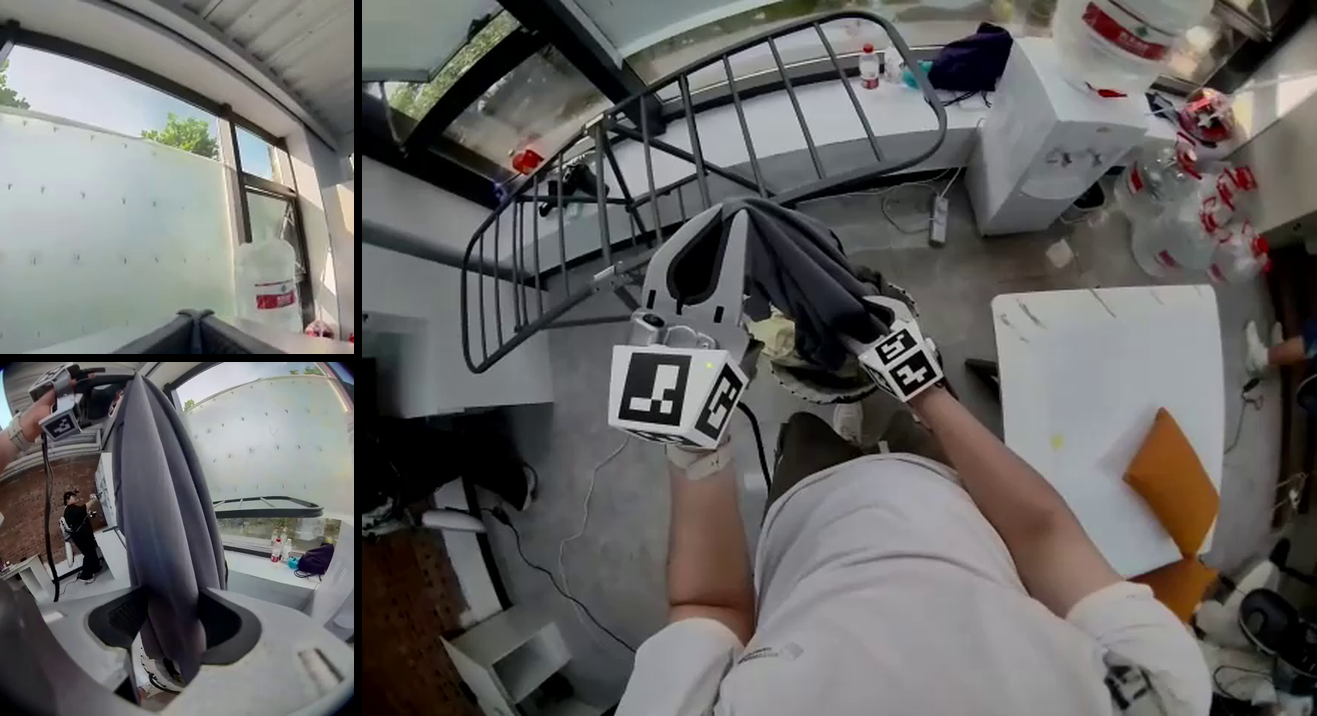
Prompt: what is distance of point column 114, row 188 to the camera
1. 0.50 m 2. 1.10 m
Response: 2. 1.10 m

Prompt: Determine whether point column 206, row 118 is positioned farther from the camera than point column 332, row 100.
1. No 2. Yes
Response: 1. No

Prompt: How far off is point column 202, row 33 from point column 332, row 100?
1. 2.49 m 2. 1.76 m 3. 3.51 m
Response: 2. 1.76 m

Prompt: distance from point column 114, row 188 to point column 324, row 155?
1. 5.03 m 2. 19.47 m 3. 2.56 m 4. 9.90 m
Response: 3. 2.56 m

Prompt: How far off is point column 258, row 271 from point column 80, row 220?
1. 0.47 m 2. 0.81 m
Response: 2. 0.81 m

